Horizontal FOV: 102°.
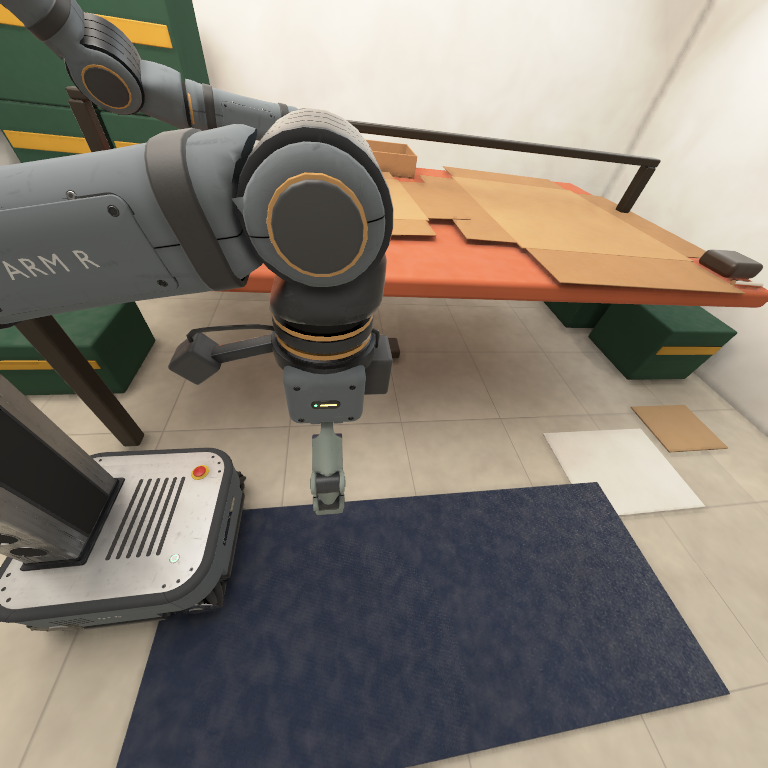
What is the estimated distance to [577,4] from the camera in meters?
1.788

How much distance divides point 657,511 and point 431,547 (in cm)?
96.8

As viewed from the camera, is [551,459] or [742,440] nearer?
[551,459]

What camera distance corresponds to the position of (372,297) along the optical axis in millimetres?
168

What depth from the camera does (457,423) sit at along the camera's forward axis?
1475 millimetres

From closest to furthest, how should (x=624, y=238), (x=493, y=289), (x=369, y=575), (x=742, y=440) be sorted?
(x=493, y=289)
(x=369, y=575)
(x=624, y=238)
(x=742, y=440)

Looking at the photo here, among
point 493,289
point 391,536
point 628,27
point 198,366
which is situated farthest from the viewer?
point 628,27

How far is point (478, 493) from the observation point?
122.8cm

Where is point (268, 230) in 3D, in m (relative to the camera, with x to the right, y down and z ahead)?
(-0.047, -0.063, 0.127)

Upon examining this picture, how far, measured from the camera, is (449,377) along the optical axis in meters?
1.690

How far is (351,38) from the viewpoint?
177.3 centimetres

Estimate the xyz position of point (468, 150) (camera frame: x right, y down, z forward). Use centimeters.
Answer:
(60.9, -168.2, 223.5)

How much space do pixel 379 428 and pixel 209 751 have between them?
1.019m

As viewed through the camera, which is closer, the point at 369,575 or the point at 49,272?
the point at 49,272

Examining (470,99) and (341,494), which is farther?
(470,99)

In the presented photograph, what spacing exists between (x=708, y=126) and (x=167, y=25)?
291.6 centimetres

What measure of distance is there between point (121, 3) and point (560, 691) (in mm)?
2846

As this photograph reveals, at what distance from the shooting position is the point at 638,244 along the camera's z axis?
1.197 metres

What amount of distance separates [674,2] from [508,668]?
3.476 metres

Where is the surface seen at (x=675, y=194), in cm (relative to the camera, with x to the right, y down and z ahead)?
(192.9, -125.4, 205.4)

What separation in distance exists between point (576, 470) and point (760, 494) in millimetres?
848

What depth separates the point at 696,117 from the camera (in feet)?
6.331

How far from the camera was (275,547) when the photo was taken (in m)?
1.019
